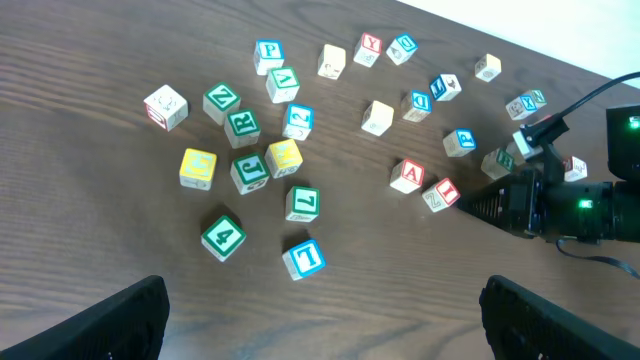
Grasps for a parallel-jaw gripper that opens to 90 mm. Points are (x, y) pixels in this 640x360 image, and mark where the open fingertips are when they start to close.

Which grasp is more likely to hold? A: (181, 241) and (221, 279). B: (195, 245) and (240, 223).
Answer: B

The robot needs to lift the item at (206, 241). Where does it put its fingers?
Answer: [[204, 222], [241, 260]]

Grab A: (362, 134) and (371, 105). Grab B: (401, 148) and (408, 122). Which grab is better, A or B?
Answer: A

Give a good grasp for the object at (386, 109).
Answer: [[356, 114], [390, 129]]

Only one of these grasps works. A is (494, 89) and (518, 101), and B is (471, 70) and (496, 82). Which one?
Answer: B

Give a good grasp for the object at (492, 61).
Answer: [[471, 66], [495, 79]]

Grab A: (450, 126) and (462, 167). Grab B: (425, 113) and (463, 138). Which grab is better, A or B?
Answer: A

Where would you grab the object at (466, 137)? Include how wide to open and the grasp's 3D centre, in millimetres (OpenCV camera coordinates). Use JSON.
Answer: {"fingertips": [[435, 134], [473, 158]], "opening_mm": 71, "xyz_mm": [196, -51, 481]}

